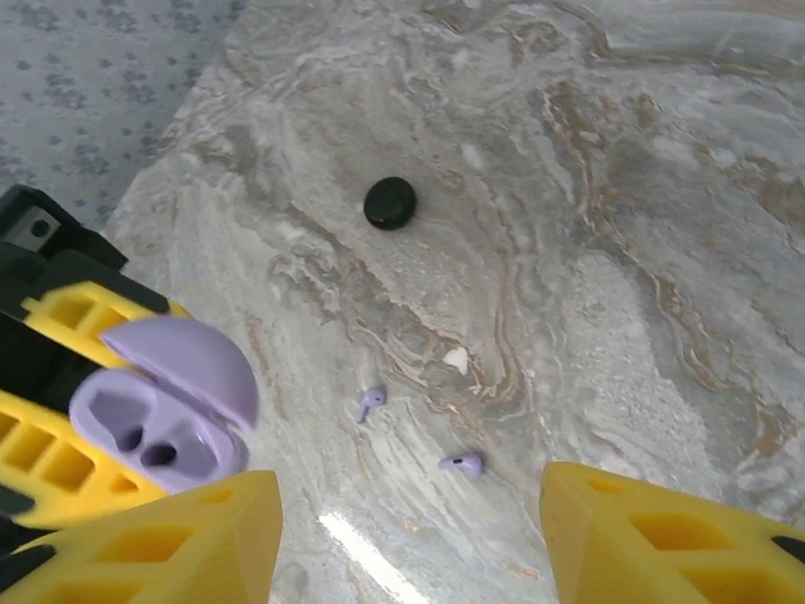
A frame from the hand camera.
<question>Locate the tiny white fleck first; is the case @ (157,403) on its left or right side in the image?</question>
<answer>left</answer>
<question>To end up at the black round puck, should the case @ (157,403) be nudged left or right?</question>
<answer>right</answer>
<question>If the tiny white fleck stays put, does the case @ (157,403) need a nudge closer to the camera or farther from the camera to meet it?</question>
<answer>farther</answer>
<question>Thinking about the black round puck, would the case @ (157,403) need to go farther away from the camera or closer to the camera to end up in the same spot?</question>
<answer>farther</answer>
